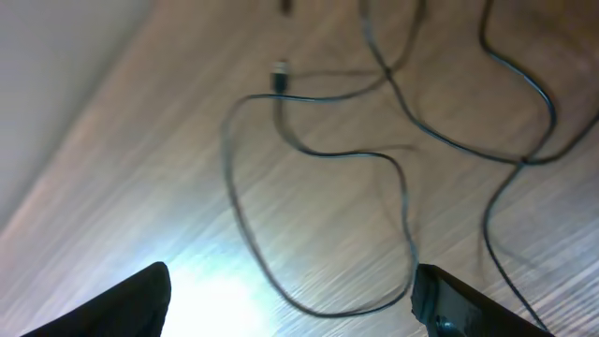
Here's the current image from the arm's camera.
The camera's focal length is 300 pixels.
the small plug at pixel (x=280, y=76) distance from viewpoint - 327 mm.
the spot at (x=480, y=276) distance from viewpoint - 275 mm.
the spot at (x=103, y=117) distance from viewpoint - 405 mm.
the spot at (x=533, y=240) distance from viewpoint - 261 mm.
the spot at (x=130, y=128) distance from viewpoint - 392 mm.
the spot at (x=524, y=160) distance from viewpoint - 261 mm.
